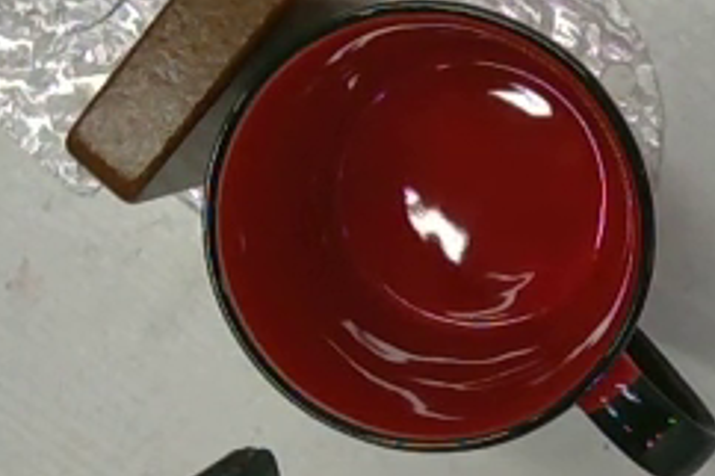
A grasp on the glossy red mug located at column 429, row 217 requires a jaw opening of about 8.9 centimeters.
